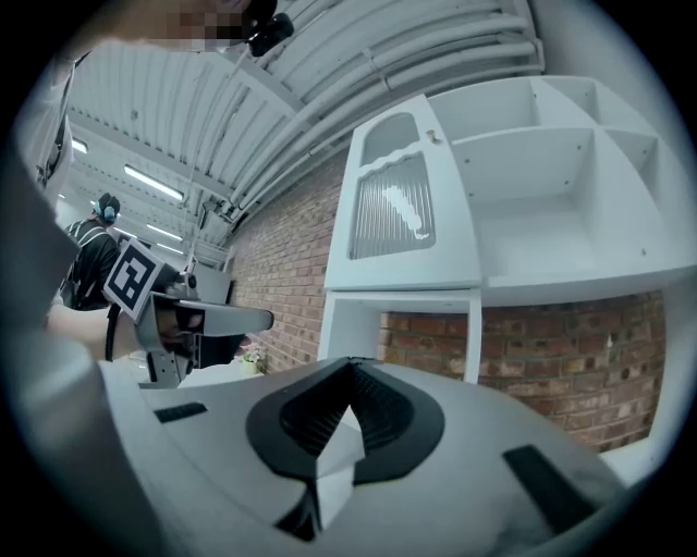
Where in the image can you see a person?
(98, 251)

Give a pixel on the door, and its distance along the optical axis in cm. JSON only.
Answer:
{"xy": [398, 207], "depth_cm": 30.9}

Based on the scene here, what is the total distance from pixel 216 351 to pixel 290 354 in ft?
2.640

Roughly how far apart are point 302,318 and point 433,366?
0.690 m

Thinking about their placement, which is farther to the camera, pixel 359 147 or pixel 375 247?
pixel 359 147

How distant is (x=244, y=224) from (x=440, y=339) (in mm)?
3187

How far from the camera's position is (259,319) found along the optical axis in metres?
0.165

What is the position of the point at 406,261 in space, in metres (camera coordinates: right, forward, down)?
(0.094, 0.258, -0.024)

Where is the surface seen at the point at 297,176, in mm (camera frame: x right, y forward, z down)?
(-573, 1626, -1114)

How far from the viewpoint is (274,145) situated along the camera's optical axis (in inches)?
44.85

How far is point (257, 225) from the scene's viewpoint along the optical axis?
1.962 m

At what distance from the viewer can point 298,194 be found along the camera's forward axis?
142.8 cm

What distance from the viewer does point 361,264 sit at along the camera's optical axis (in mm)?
318

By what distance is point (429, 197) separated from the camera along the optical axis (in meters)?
0.265

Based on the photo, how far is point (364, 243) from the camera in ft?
1.111

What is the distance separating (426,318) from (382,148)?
54.3 centimetres

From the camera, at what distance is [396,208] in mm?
310

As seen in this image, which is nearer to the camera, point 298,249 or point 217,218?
point 298,249

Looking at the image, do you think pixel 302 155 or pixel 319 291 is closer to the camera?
pixel 319 291
